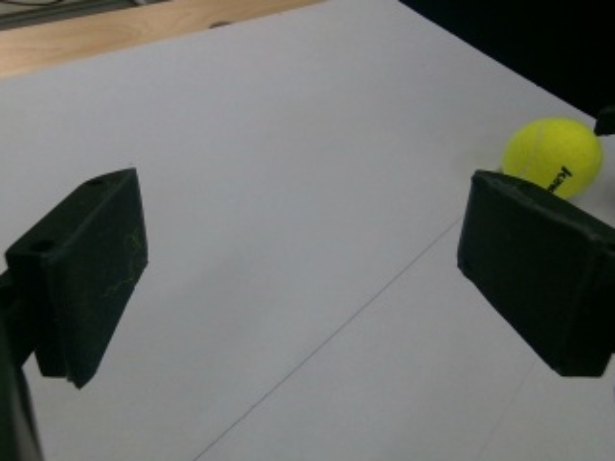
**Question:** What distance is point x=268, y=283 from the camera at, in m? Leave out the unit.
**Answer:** 0.24

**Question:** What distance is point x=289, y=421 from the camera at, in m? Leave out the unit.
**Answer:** 0.20

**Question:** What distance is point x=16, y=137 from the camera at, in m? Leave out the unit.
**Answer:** 0.26

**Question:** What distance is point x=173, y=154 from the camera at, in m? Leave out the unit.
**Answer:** 0.29

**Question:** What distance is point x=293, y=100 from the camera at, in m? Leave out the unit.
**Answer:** 0.37

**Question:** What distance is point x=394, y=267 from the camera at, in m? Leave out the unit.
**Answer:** 0.28

